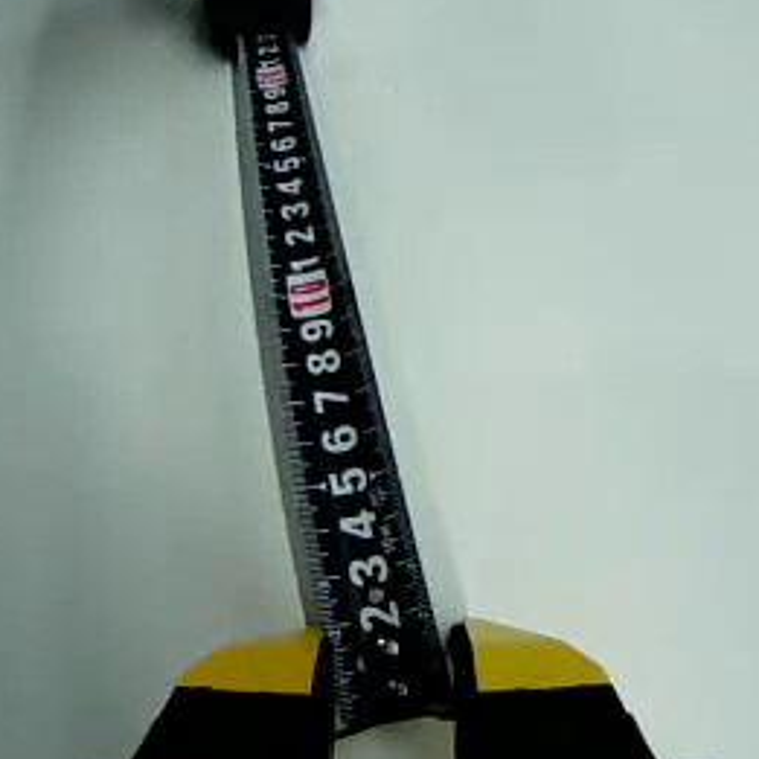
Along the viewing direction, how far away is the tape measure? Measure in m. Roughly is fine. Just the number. 0.13
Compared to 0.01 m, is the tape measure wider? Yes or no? Yes.
